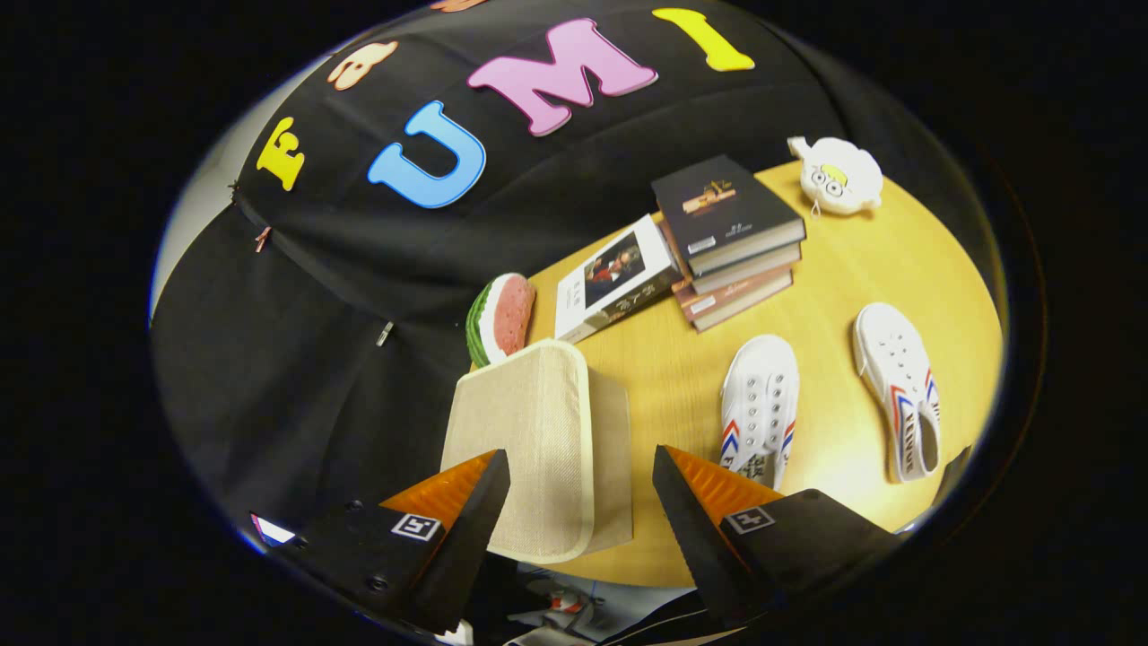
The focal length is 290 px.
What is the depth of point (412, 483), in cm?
78.6
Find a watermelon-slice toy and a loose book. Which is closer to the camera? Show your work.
Watermelon-slice toy: at (502, 318), depth: about 62.6 cm
Loose book: at (615, 287), depth: about 49.7 cm
Compare the depths: 49.7 < 62.6
Answer: loose book
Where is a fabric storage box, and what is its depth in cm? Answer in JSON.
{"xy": [547, 440], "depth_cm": 26.2}
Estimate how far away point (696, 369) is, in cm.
39.5
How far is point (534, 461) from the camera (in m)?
0.251
